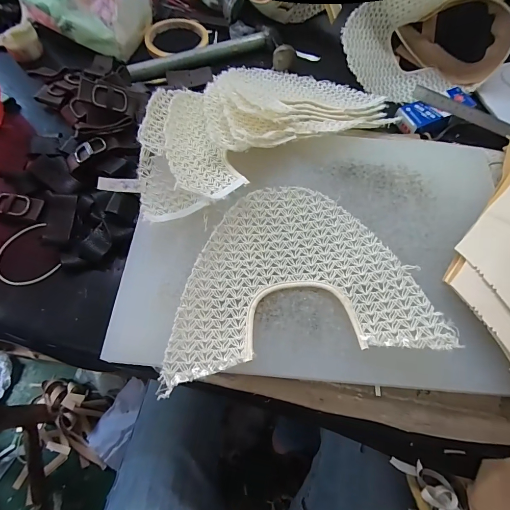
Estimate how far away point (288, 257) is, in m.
0.270
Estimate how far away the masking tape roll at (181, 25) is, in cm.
48.5
